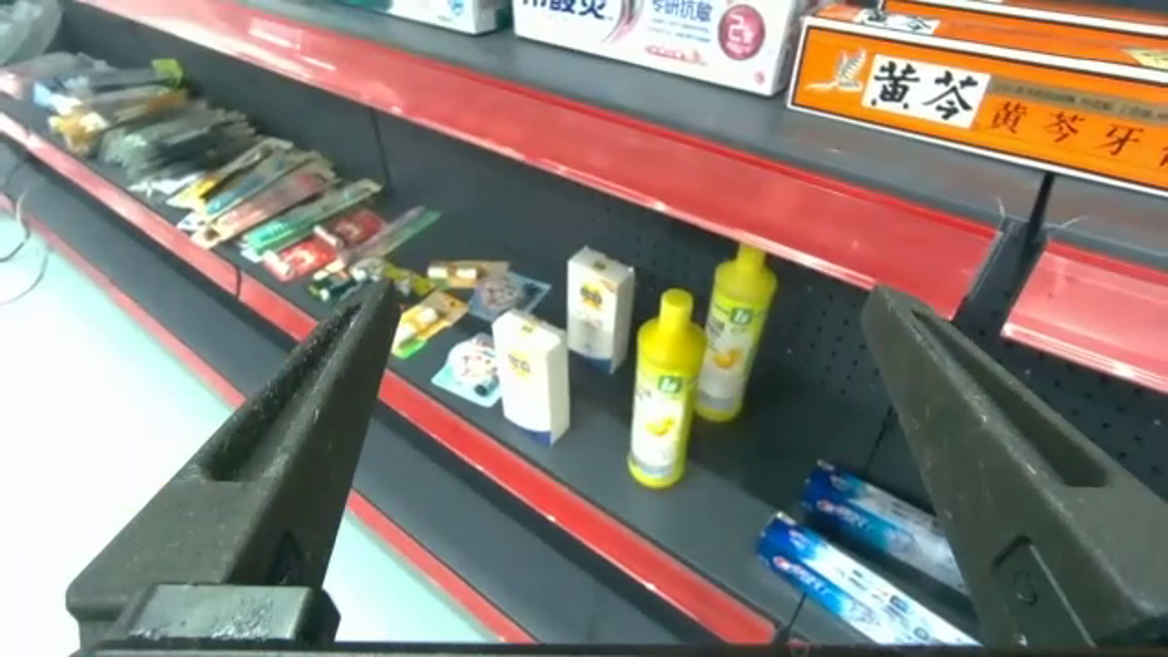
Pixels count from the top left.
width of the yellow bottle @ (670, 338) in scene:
5.1 centimeters
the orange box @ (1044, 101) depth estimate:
26.2 centimeters
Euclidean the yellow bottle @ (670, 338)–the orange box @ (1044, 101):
29.3 centimeters
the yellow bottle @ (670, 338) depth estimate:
50.4 centimeters
